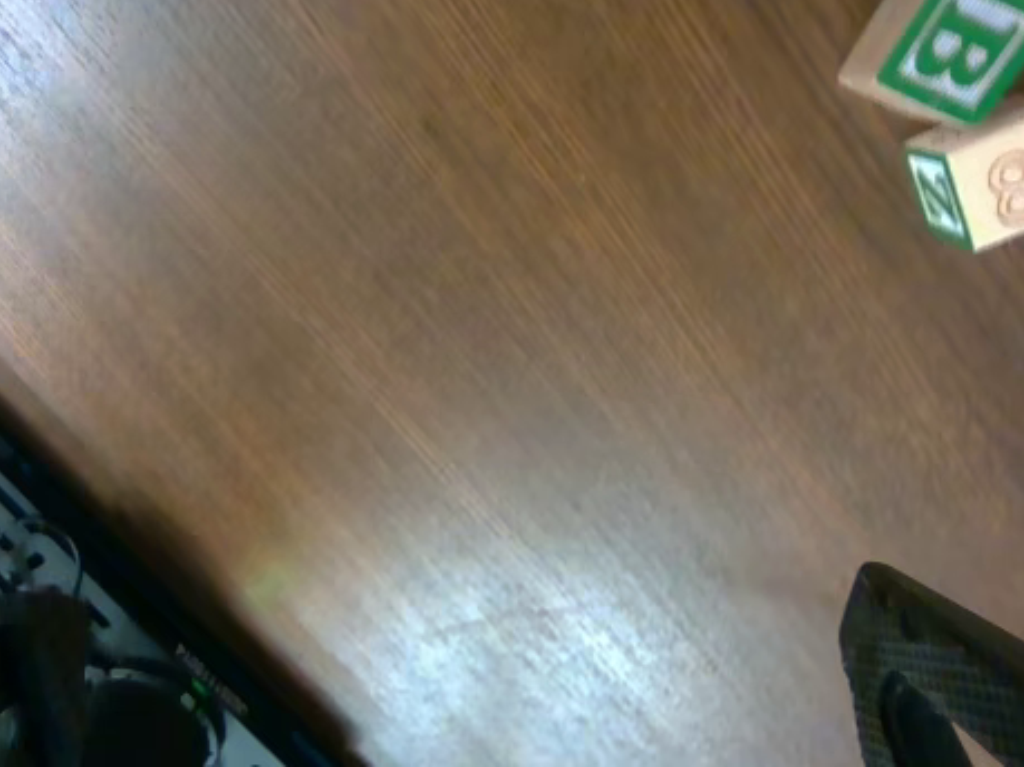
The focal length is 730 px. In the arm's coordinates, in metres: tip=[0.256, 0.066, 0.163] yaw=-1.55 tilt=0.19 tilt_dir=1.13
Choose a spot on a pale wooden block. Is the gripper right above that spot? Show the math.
Pale wooden block: at (1005, 172)
Where the gripper would land: (526, 287)
Gap right in the picture ≈ 0.126 m
Gap up in the picture ≈ 0.047 m
Picture right, in the arm's axes = (cos(yaw), sin(yaw)) = (cos(-1.55), sin(-1.55)) = (0.021, -1.000)
Picture up, in the arm's axes = (-sin(yaw), cos(yaw)) = (1.000, 0.021)
Move = gap right × picture right + gap up × picture up = 0.126 × (0.021, -1.000) + 0.047 × (1.000, 0.021) = (0.050, -0.125) m
New position = tip + move = (0.256, 0.066) + (0.050, -0.125) = (0.306, -0.059) m
Distance to move = √(0.050² + (-0.125)²) = 0.135 m
Lined up (within 0.02 m)? 0.135 ≥ 0.02, so no
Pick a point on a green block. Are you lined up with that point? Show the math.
Green block: at (980, 30)
Where the gripper would land: (526, 287)
Gap right in the picture ≈ 0.112 m
Gap up in the picture ≈ 0.082 m
Picture right, in the arm's axes = (cos(yaw), sin(yaw)) = (cos(-1.55), sin(-1.55)) = (0.021, -1.000)
Picture up, in the arm's axes = (-sin(yaw), cos(yaw)) = (1.000, 0.021)
Move = gap right × picture right + gap up × picture up = 0.112 × (0.021, -1.000) + 0.082 × (1.000, 0.021) = (0.084, -0.110) m
New position = tip + move = (0.256, 0.066) + (0.084, -0.110) = (0.340, -0.044) m
Distance to move = √(0.084² + (-0.110)²) = 0.138 m
Lined up (within 0.02 m)? 0.138 ≥ 0.02, so no
